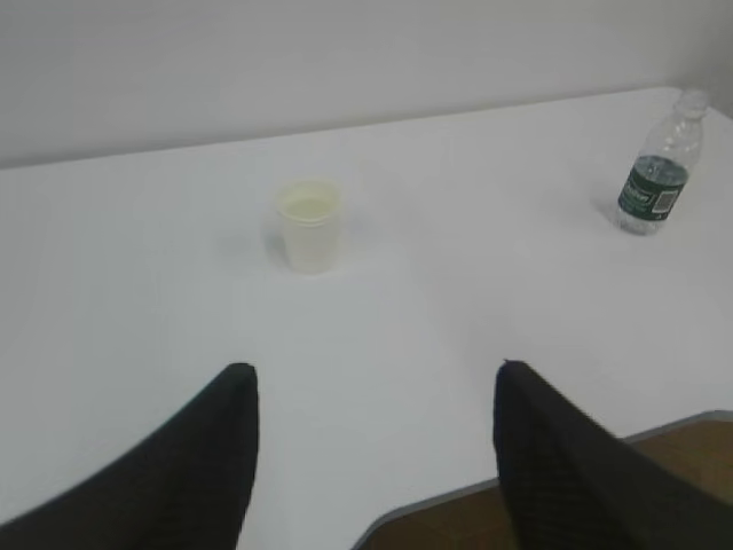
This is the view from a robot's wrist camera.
Input: What's the depth to the table at (457, 345), in centimetres? Round it.
Output: ~55 centimeters
